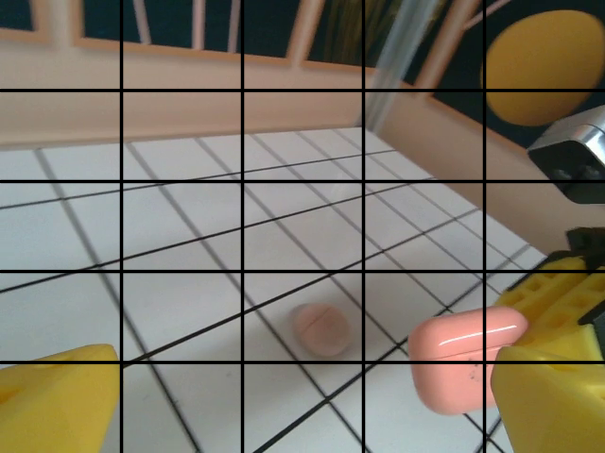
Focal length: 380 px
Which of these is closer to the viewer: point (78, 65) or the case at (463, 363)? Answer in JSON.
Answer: {"value": "case at (463, 363)"}
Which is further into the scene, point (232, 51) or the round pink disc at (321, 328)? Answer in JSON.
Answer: {"value": "point (232, 51)"}
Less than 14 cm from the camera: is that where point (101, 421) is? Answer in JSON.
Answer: {"value": true}
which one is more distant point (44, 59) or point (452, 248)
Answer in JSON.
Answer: {"value": "point (452, 248)"}
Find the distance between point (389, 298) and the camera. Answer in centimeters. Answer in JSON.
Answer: {"value_cm": 40.5}
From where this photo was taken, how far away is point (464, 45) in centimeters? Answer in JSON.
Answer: {"value_cm": 69.1}
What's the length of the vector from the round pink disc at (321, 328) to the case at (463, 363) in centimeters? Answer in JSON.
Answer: {"value_cm": 17.3}
